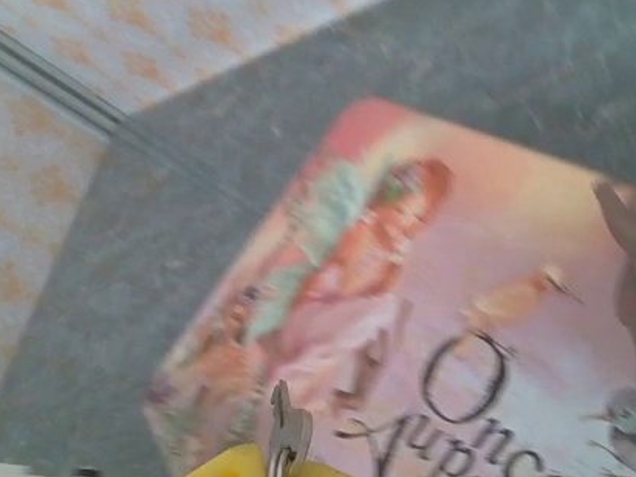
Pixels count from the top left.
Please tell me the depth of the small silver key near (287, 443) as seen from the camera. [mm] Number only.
87
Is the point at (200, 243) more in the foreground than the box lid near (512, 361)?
no
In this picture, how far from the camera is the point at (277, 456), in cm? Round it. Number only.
9
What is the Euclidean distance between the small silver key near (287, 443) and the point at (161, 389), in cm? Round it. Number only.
21
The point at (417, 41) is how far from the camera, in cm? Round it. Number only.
42
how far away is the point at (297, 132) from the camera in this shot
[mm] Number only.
467
